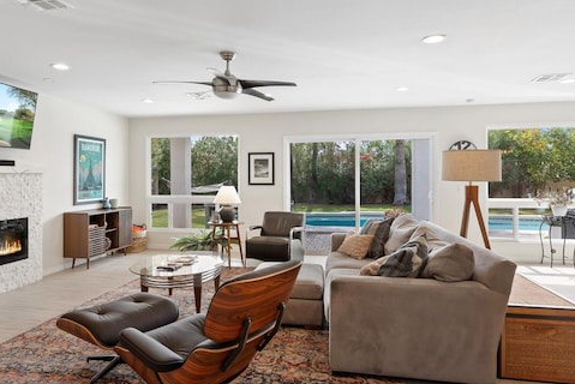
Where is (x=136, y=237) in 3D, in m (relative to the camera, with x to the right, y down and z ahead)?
(-2.68, 0.79, 7.14)

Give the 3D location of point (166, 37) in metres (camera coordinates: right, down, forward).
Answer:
(-0.98, -1.25, 3.19)

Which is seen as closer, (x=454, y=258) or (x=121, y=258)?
(x=454, y=258)

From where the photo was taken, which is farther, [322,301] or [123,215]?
[123,215]

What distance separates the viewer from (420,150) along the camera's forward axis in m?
7.09

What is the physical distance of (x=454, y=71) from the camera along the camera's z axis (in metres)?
4.52

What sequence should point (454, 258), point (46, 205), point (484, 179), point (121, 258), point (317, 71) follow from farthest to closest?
point (121, 258)
point (46, 205)
point (317, 71)
point (484, 179)
point (454, 258)

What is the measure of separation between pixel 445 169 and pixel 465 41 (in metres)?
1.12

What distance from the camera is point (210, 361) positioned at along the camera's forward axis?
2008 millimetres

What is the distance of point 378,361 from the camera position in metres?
2.79

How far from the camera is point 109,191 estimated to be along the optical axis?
704 centimetres

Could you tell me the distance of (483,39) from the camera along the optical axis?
3451 mm

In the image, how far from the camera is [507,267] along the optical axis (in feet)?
8.59

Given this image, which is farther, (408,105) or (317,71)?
(408,105)

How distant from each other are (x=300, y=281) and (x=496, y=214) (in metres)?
4.66

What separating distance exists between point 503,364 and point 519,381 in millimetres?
129

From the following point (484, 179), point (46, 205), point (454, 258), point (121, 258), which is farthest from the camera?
point (121, 258)

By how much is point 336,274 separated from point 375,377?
1.05m

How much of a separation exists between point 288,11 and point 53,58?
2.43 m

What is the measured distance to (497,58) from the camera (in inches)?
159

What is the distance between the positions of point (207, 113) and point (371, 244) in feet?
13.1

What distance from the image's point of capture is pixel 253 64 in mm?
4033

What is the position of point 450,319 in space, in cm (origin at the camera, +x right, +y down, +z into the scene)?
(100, 78, 268)
